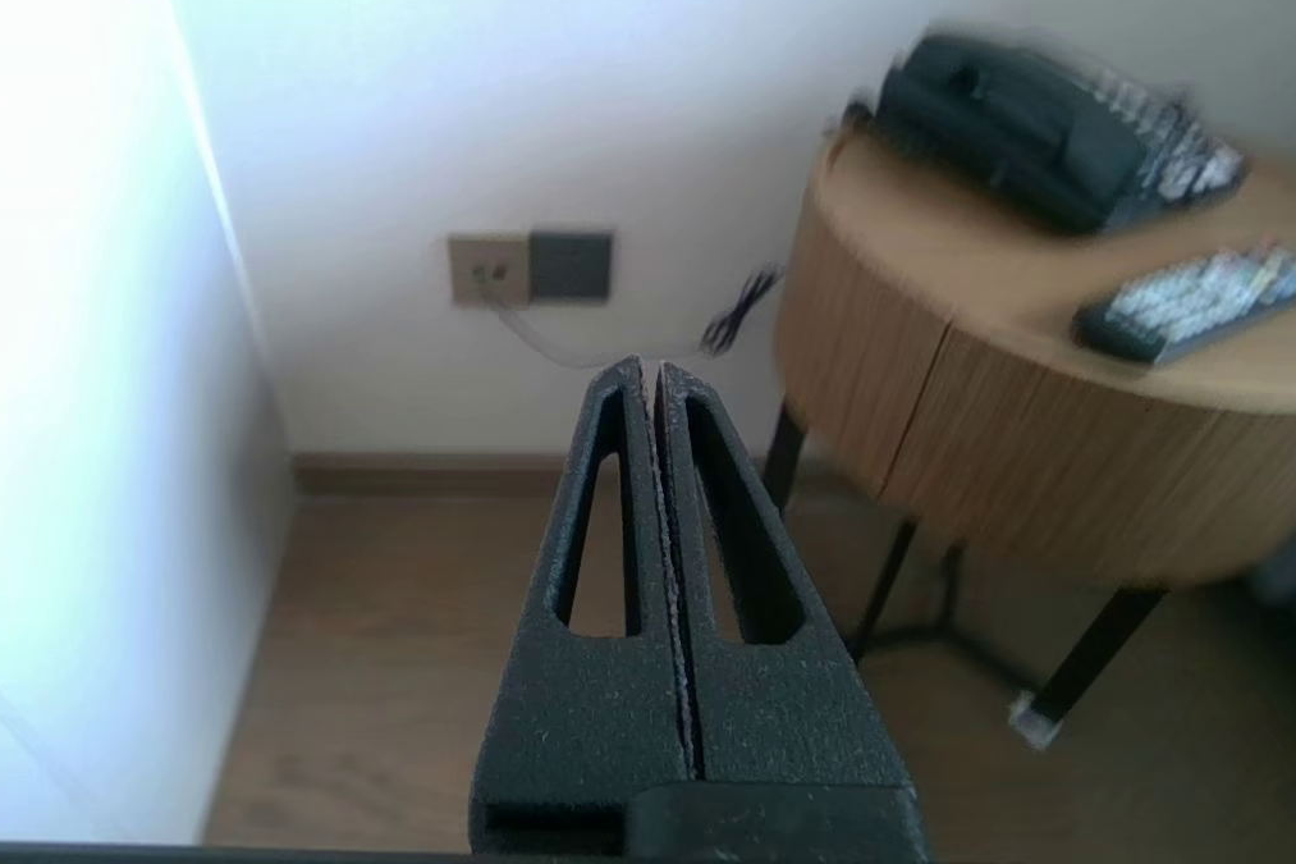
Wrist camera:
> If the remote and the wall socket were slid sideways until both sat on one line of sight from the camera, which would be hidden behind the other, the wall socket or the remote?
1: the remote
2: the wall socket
2
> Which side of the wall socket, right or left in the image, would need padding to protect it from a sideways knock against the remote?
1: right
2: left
1
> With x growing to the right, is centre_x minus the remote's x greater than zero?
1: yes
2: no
2
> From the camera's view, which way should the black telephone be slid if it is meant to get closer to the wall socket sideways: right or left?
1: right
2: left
2
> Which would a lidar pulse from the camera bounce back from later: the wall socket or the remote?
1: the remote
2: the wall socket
2
